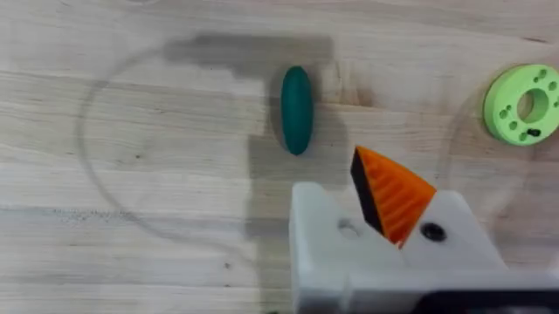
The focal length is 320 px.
The estimated length of the vegetable at (297, 110) is 0.09 meters.
The vegetable at (297, 110) measures 0.03 meters across.
A string stretched from the bare holder at (496, 106) to the vegetable at (297, 110) would measure 0.23 meters.
The bare holder at (496, 106) sits 0.36 meters from the camera.
